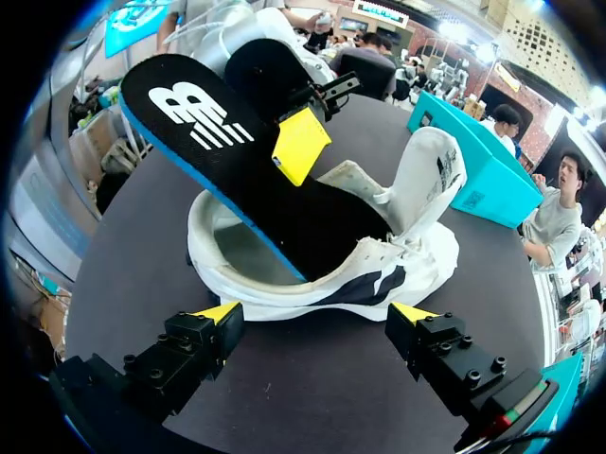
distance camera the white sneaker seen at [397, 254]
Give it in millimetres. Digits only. 133
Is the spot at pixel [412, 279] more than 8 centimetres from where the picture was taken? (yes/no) Yes
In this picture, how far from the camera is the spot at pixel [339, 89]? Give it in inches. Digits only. 5.2
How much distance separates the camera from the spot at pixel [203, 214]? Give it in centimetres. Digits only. 10.5
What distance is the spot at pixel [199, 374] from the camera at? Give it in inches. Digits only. 2.0
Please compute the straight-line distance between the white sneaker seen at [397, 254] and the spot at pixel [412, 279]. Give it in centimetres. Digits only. 5.7
